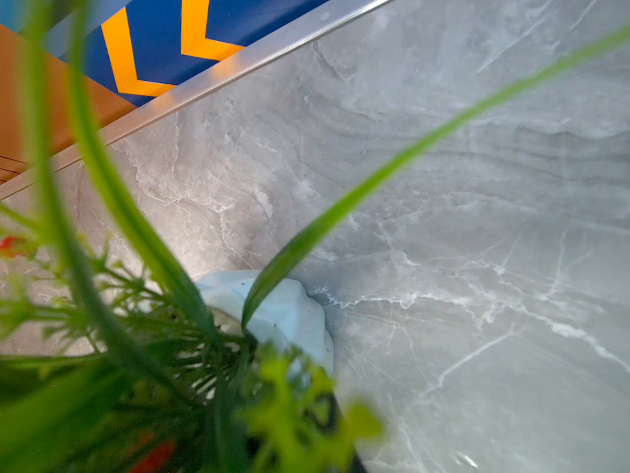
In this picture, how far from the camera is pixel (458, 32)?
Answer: 16.0cm.
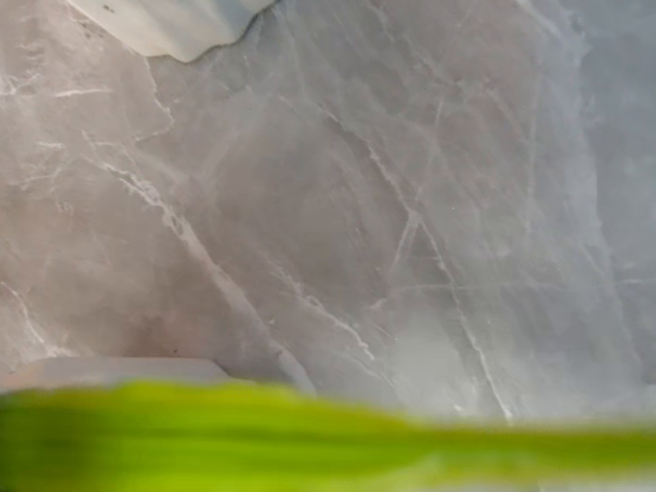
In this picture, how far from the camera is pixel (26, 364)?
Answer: 21.1cm.
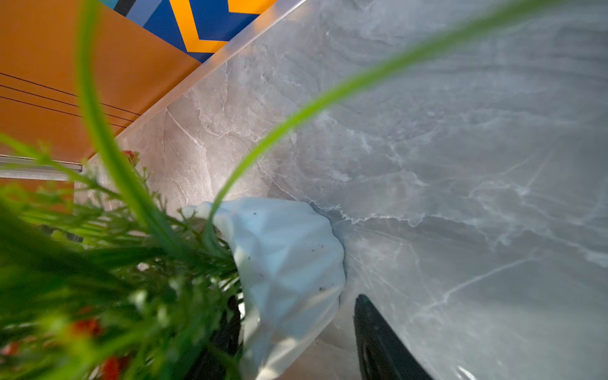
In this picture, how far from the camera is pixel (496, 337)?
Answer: 10.1cm.
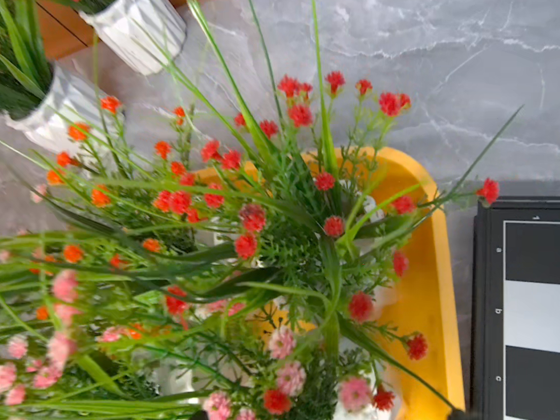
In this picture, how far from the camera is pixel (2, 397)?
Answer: 16.4cm.
